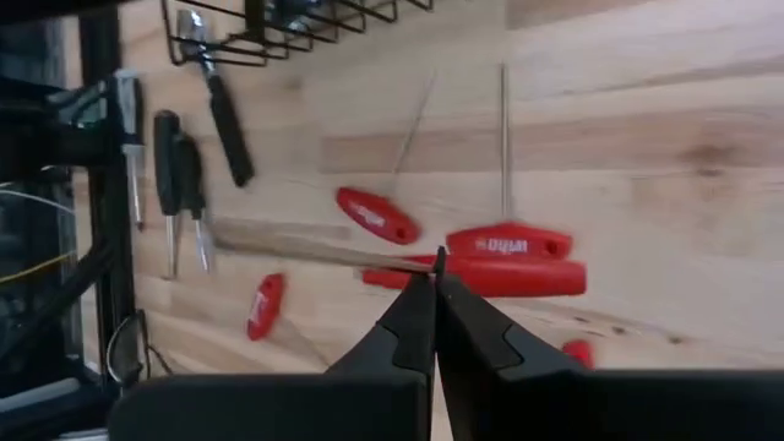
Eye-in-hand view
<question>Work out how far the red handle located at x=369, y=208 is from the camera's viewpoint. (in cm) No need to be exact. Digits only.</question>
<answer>30</answer>
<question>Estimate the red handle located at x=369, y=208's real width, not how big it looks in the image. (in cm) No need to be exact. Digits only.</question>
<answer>3</answer>
